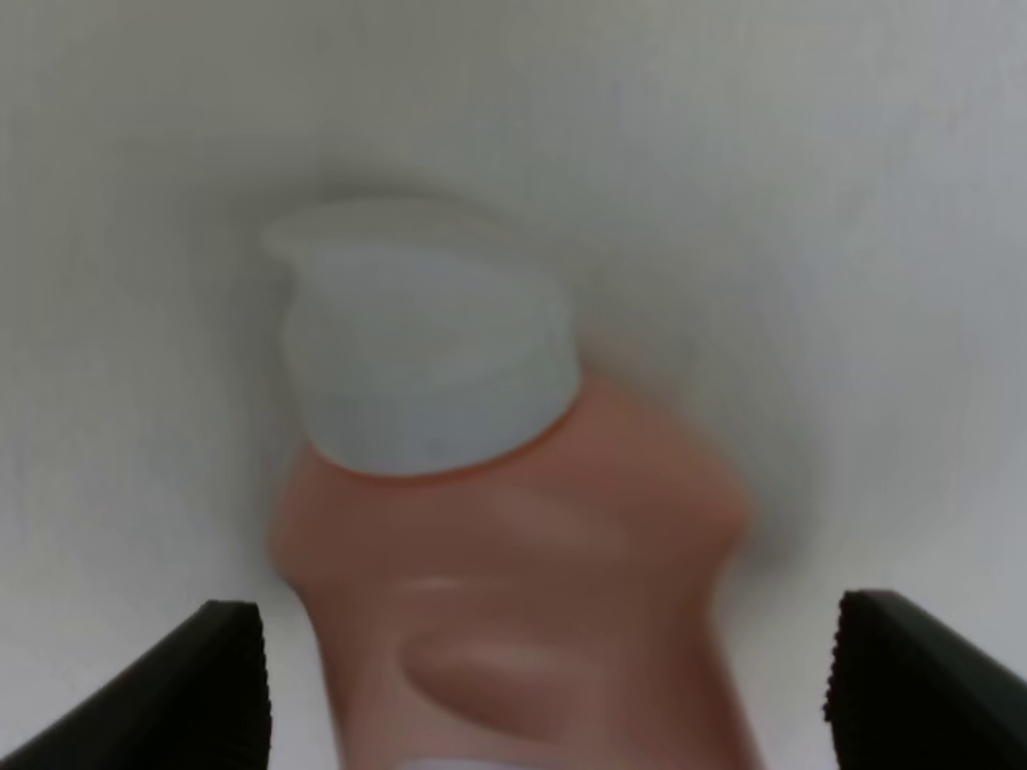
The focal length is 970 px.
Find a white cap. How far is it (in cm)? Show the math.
Location: (434, 360)
Edges: (286, 356), (568, 305)
Apparent size = √((568 − 286)² + (356 − 305)²) = 287 px
Physical size ≈ 3.1 cm
Distance from the camera = focal length × physical size ÷ apparent size = 970 × 3.1 ÷ 287 = 10.5 cm
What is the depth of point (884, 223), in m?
0.10
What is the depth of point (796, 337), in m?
0.11
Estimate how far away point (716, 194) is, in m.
0.10
